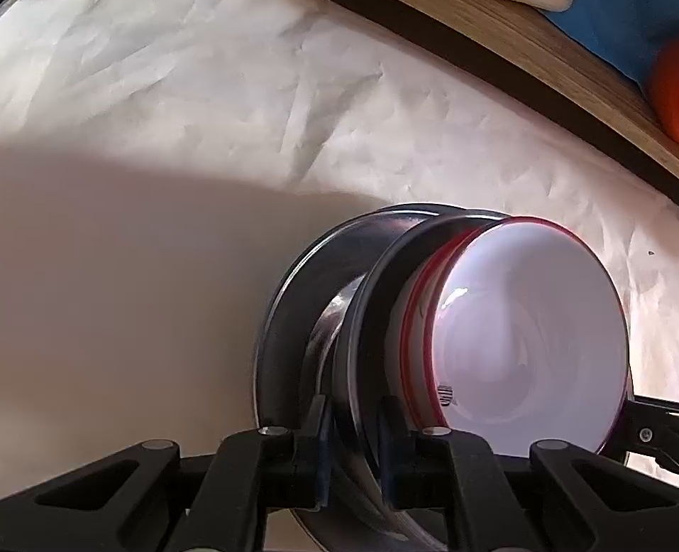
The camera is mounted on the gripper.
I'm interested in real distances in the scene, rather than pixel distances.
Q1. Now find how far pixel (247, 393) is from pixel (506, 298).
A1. 3.7 in

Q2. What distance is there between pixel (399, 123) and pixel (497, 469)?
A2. 8.4 in

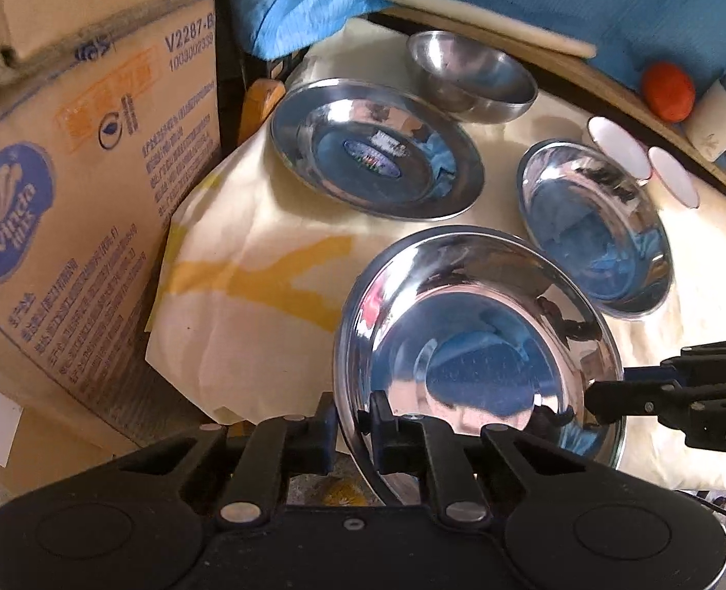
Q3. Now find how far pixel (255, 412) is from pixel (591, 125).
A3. 14.7 in

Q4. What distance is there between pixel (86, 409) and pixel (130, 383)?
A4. 1.5 in

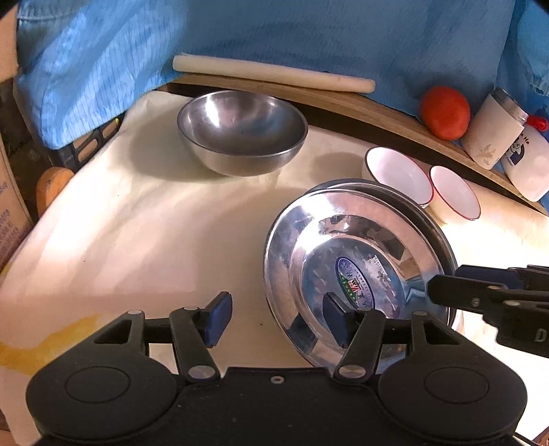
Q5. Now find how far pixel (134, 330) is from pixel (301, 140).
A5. 7.4 in

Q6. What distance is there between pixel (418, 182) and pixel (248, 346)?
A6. 9.5 in

